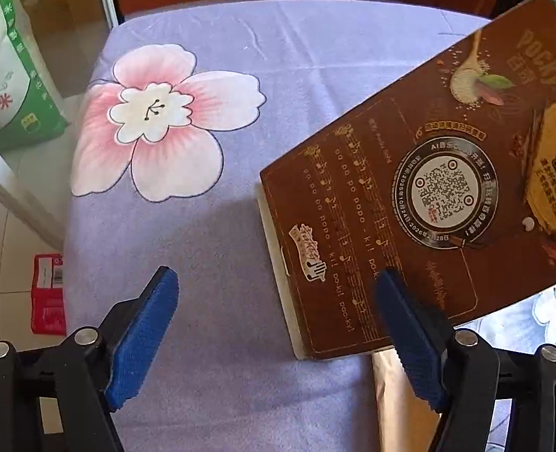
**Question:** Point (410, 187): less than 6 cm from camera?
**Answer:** No.

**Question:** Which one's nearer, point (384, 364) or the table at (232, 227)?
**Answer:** Point (384, 364).

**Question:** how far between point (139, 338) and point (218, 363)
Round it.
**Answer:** Roughly 8 cm.

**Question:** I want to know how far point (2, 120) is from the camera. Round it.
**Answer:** Roughly 60 cm.

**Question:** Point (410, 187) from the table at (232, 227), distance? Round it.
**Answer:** Roughly 10 cm.

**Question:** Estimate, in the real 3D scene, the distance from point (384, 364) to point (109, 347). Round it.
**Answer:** Roughly 13 cm.

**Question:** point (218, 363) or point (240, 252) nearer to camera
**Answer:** Point (218, 363).

